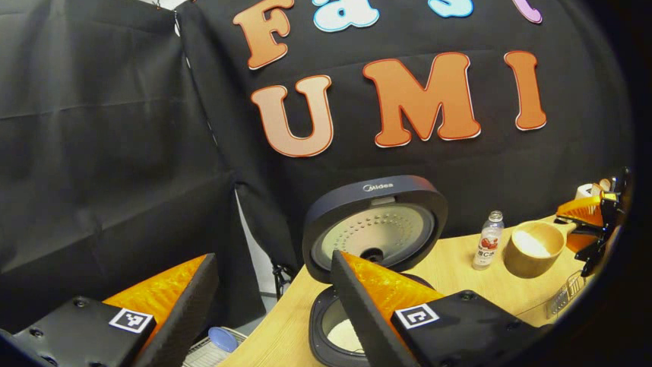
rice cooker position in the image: [324, 327]
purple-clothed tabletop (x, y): no purple-clothed tabletop visible
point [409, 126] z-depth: 72.7 cm
